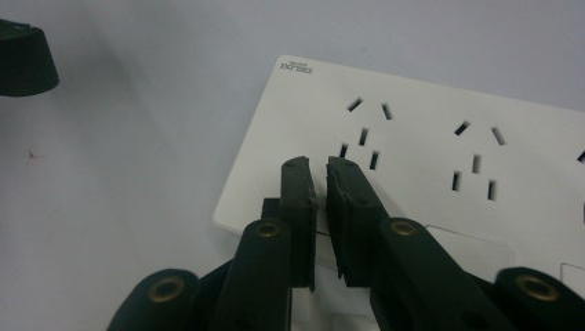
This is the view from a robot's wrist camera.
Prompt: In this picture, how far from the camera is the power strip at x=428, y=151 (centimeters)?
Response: 11.9 cm

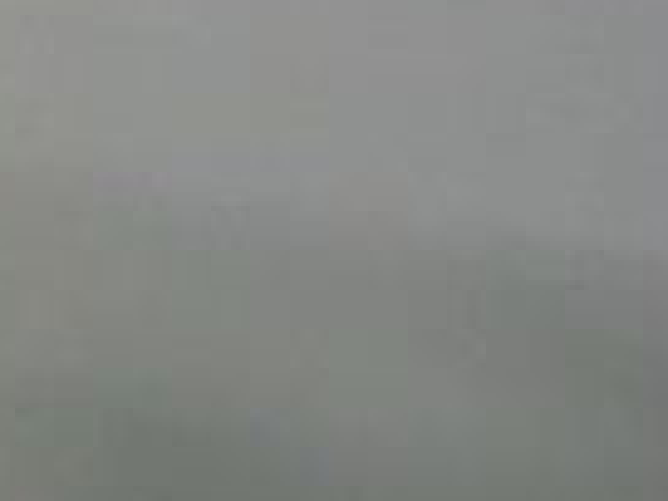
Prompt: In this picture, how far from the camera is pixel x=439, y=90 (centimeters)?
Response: 17.3 cm

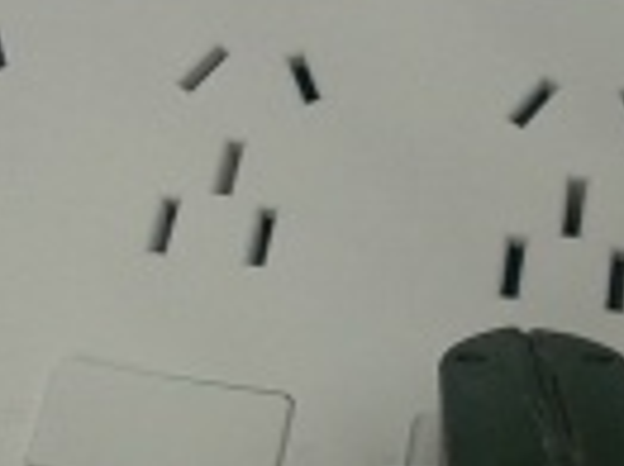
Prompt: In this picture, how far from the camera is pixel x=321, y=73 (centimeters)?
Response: 14.0 cm

